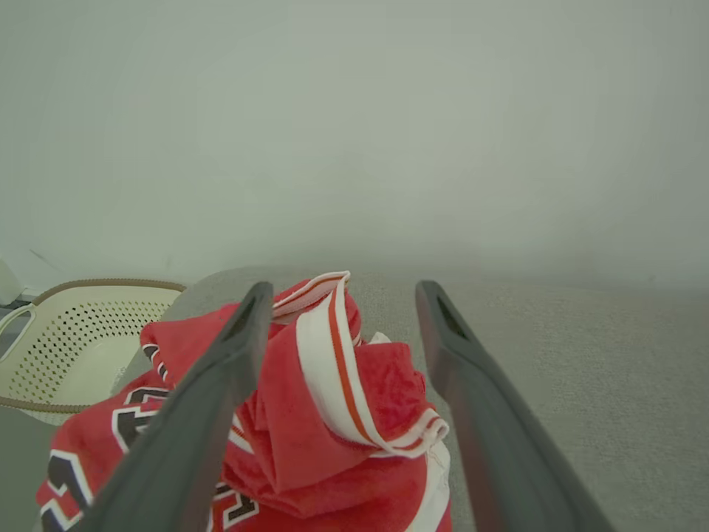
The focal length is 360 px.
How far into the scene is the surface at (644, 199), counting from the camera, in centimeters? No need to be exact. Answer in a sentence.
The range from the camera to the surface at (644, 199) is 40 centimeters.
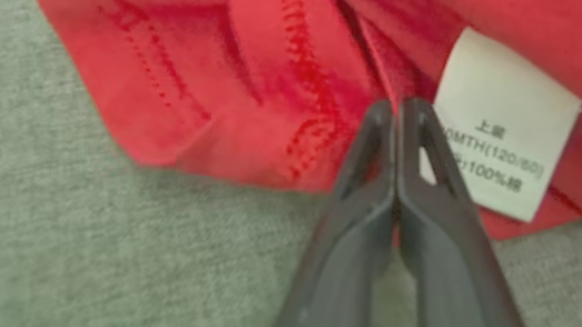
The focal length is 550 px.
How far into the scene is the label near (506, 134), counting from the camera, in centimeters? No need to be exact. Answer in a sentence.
The range from the camera to the label near (506, 134) is 9 centimeters.
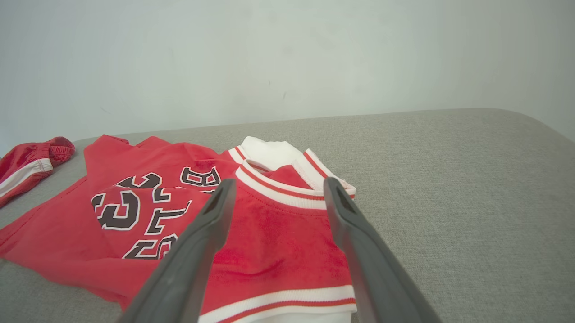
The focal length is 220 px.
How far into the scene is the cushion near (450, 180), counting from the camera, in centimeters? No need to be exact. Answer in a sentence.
The range from the camera to the cushion near (450, 180) is 23 centimeters.
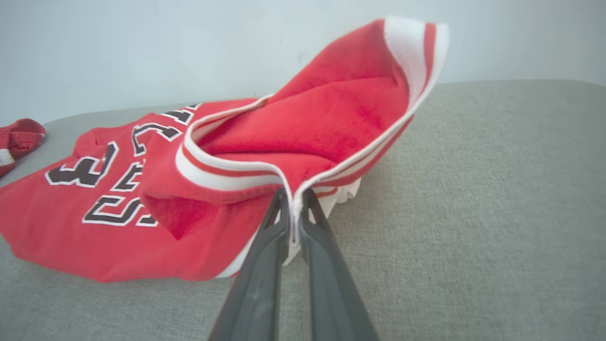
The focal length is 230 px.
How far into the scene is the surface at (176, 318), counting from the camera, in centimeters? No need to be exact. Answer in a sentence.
The range from the camera to the surface at (176, 318) is 14 centimeters.
